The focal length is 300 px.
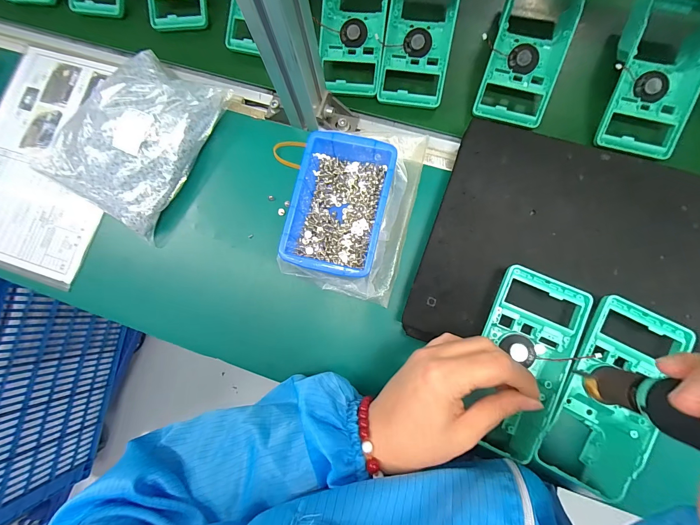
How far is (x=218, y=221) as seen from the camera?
0.378m

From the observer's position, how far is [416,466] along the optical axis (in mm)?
215

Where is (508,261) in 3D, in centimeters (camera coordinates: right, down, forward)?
(16.6, -0.1, 31.6)

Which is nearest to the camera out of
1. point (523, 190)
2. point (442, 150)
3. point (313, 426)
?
point (313, 426)

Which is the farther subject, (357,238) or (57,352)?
(57,352)

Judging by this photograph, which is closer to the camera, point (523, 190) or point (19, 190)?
point (523, 190)

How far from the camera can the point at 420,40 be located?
375 millimetres

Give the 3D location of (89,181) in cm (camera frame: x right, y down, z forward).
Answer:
(-31.5, -9.8, 36.3)

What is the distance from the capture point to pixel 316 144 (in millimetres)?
329

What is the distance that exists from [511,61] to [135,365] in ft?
4.356

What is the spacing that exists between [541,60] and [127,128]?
497 mm

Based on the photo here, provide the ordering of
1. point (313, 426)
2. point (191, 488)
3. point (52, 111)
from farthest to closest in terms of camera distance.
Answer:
point (52, 111) > point (191, 488) > point (313, 426)

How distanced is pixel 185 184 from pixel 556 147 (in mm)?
438

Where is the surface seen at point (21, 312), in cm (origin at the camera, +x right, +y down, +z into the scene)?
(-74.7, 11.4, 68.4)

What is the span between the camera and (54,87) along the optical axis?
1.388 ft

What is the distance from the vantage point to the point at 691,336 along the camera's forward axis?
0.271 m

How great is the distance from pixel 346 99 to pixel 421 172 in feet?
0.449

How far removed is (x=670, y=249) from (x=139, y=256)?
590 millimetres

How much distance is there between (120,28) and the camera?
43.9 centimetres

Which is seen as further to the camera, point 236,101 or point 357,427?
point 236,101

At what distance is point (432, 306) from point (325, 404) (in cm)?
14.7

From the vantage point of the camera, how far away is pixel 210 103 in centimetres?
37.9

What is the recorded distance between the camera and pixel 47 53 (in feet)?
1.432
